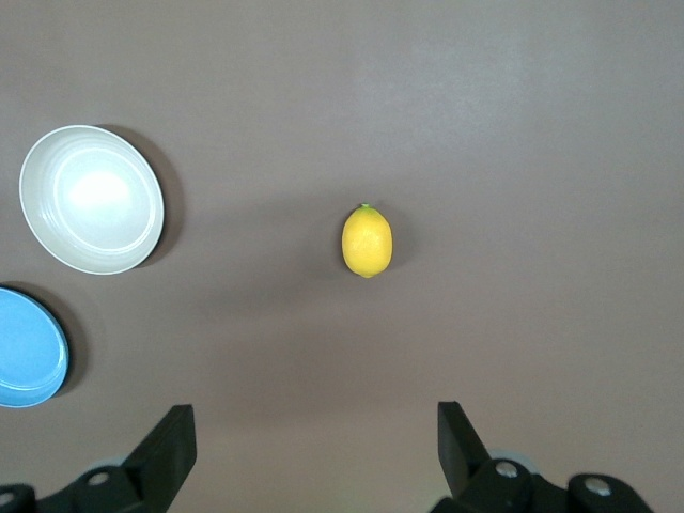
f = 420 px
From the hand's current position, the lemon at <367, 234> is to the right.
In the pointing direction, the distance still to close between the jaws and the lemon at <367, 234> is 0.33 m.
In tool coordinates, the vertical delta from the gripper's pointing axis to the lemon at <367, 234> is 0.05 m up.
